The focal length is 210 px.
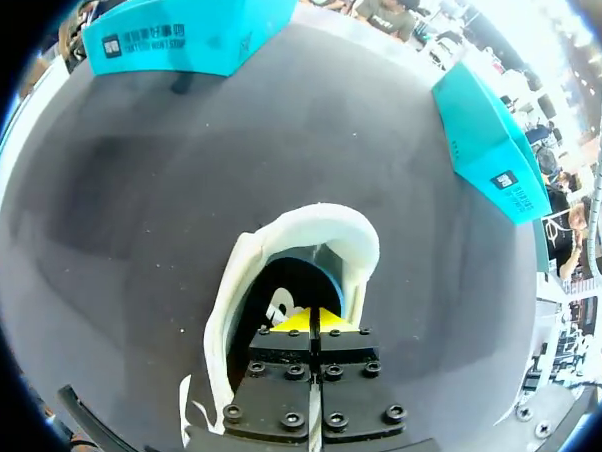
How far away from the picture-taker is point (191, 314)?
158mm

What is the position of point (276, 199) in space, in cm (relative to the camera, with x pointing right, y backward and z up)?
(-2.4, -20.7, 2.6)

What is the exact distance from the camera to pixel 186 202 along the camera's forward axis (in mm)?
183

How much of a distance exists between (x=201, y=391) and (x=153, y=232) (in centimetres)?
15.9

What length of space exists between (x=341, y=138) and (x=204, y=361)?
29.2 cm

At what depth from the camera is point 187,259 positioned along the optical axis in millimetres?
170

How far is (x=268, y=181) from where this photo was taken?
0.689 ft

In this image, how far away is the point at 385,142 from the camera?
27.1 centimetres

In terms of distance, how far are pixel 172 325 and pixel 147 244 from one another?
7.9 cm

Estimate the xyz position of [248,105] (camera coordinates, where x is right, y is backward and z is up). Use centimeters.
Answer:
(-6.9, -23.1, 15.3)

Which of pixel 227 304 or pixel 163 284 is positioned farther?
pixel 163 284

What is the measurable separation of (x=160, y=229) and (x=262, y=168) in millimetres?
121

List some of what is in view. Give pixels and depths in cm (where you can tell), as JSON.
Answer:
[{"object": "dark insole", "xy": [282, 299], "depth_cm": 11.3}, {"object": "shoe", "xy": [282, 246]}]

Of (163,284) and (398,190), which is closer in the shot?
(163,284)

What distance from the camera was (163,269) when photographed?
0.161m

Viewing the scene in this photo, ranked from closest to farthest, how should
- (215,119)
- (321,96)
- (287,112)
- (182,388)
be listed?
(182,388)
(215,119)
(287,112)
(321,96)

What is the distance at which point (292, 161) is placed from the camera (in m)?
0.223

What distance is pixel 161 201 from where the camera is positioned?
0.176m
